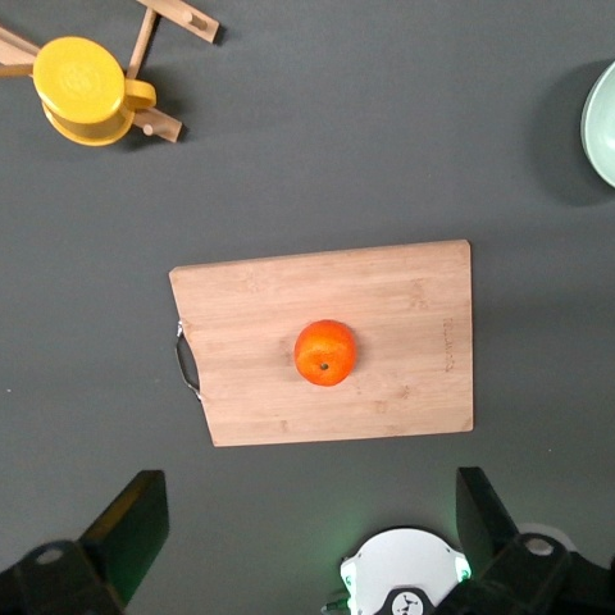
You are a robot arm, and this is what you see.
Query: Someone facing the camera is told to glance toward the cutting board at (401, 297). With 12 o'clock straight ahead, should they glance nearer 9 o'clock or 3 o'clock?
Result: 9 o'clock.
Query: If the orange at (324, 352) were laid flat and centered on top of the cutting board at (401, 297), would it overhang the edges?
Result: No.
